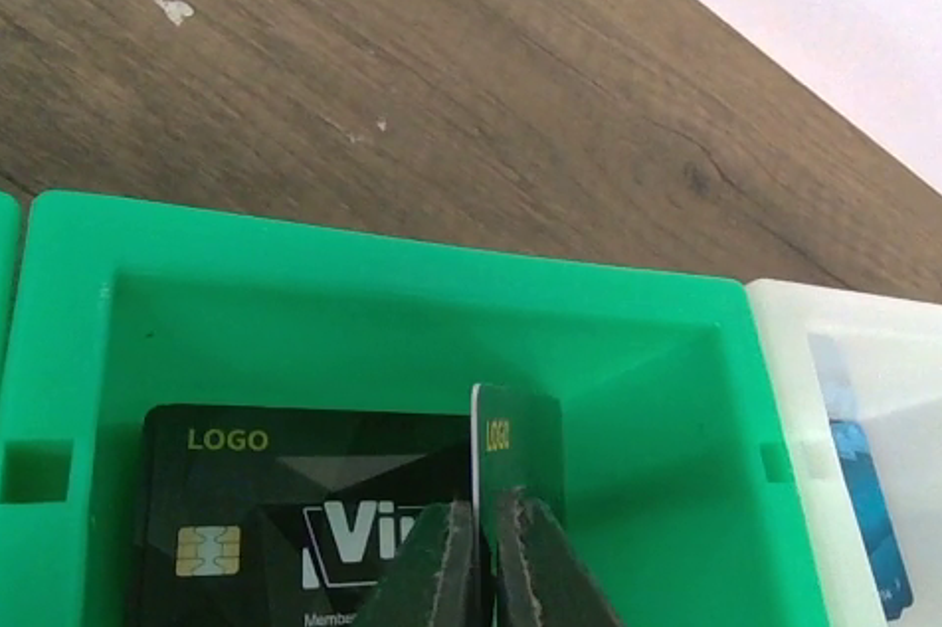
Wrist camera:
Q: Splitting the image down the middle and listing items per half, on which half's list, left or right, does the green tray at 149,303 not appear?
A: Right.
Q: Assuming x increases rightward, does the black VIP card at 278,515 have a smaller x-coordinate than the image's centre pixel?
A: Yes.
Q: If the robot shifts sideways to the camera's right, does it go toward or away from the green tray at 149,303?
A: Away from.
